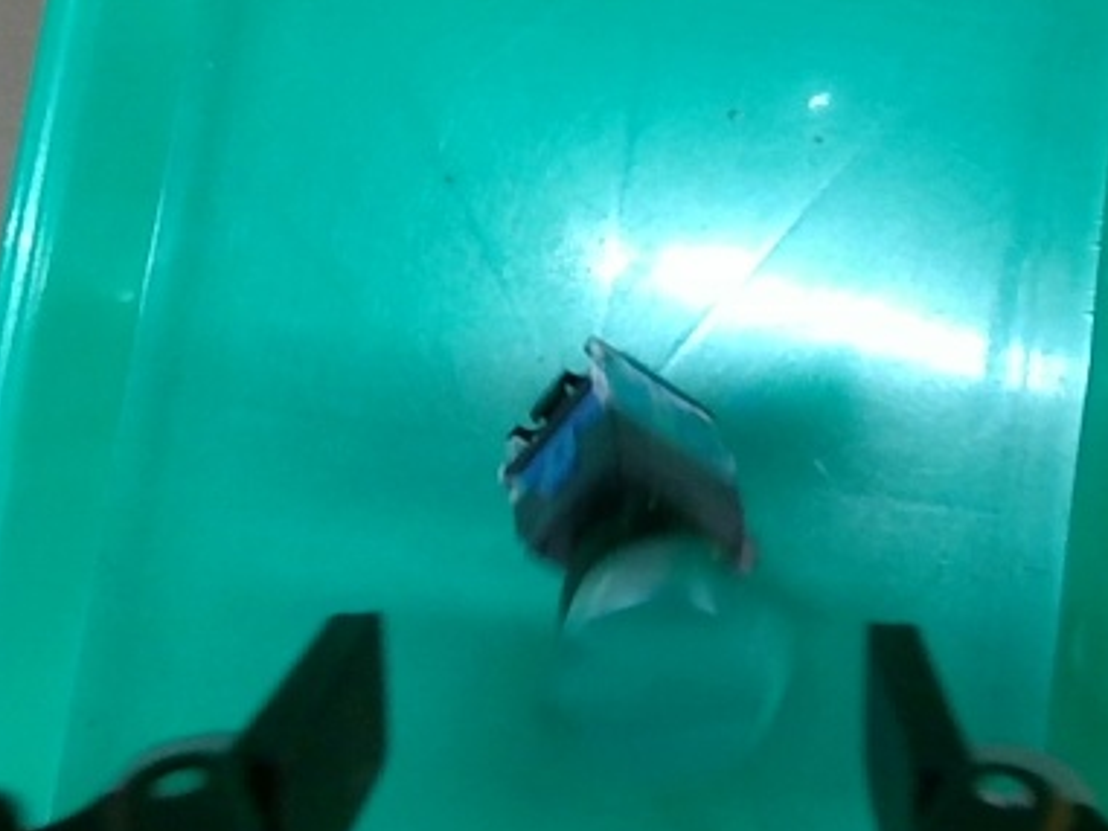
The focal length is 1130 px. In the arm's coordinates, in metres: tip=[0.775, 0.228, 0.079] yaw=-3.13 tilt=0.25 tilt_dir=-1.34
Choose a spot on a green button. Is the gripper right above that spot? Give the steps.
Green button: at (626, 492)
Where the gripper would land: (650, 635)
Offset right in the image ≈ -0.005 m
Offset up in the image ≈ 0.023 m
Image right, in the arm's axes = (cos(yaw), sin(yaw)) = (cos(-3.13), sin(-3.13)) = (-1.000, -0.012)
Image up, in the arm's axes = (-sin(yaw), cos(yaw)) = (0.012, -1.000)
Move = offset right * image right + offset up * image up = -0.005 * (-1.000, -0.012) + 0.023 * (0.012, -1.000) = (0.005, -0.023) m
New position = tip + move = (0.775, 0.228) + (0.005, -0.023) = (0.780, 0.205) m
Distance to move = sqrt(0.005^2 + (-0.023)^2) = 0.024 m
Lined up (within 0.02 m)? 0.024 >= 0.02, so no
